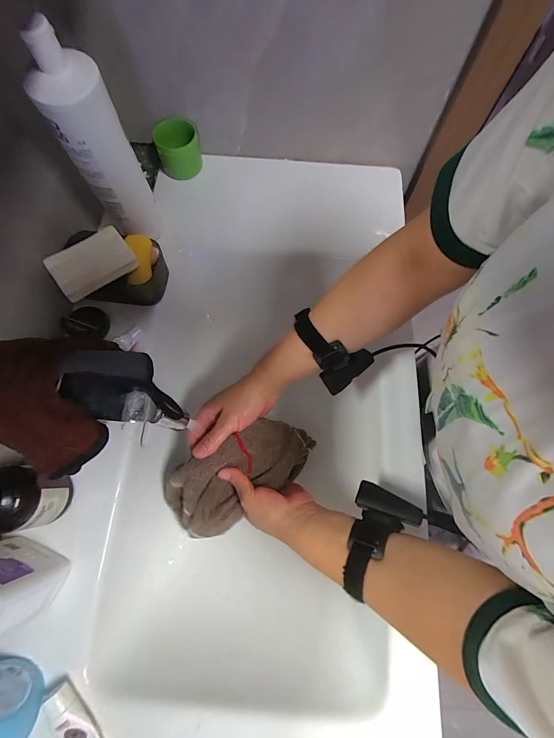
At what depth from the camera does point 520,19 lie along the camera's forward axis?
39.3cm

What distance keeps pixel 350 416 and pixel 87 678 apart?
43.8cm

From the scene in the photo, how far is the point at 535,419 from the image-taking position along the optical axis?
0.177m

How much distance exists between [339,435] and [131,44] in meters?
0.763

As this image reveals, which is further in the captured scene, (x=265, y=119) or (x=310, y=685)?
(x=265, y=119)

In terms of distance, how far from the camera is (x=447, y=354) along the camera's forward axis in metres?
0.250

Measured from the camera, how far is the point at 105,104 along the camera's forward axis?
0.375 meters

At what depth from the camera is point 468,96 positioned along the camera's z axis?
470 millimetres

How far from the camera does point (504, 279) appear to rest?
20.2 cm

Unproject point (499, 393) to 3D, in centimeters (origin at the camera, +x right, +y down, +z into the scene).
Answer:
(13.5, 1.5, 20.0)

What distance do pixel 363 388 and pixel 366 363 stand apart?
0.295 feet

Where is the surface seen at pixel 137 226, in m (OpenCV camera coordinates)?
(-0.215, -0.220, 0.507)

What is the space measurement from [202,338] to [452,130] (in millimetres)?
524

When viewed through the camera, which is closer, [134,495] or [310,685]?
[310,685]

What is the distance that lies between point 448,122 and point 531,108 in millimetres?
393

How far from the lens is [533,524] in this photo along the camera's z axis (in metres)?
0.172

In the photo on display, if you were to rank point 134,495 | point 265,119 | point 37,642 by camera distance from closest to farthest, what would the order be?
1. point 37,642
2. point 134,495
3. point 265,119

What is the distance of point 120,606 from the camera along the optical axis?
41.8cm

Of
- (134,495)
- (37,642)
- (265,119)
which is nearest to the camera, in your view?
(37,642)

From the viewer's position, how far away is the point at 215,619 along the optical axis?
442 mm

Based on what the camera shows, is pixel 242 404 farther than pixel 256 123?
No

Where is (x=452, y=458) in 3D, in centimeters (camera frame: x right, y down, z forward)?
(13.6, 7.0, 25.5)

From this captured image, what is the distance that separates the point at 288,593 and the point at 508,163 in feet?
1.776
